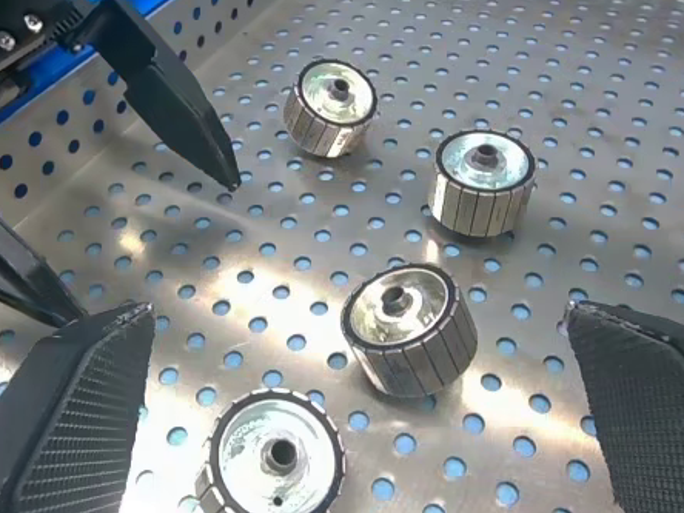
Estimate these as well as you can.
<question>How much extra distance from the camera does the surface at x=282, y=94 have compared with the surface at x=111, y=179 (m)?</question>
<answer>0.041 m</answer>
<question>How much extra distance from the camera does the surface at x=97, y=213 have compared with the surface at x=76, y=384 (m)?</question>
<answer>0.187 m</answer>
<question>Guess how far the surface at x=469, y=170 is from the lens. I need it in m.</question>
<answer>0.236 m</answer>
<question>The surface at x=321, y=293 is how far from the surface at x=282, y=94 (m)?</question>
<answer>0.127 m</answer>
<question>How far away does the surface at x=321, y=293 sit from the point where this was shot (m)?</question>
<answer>0.231 m</answer>
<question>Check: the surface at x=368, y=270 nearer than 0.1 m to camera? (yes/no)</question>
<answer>no</answer>
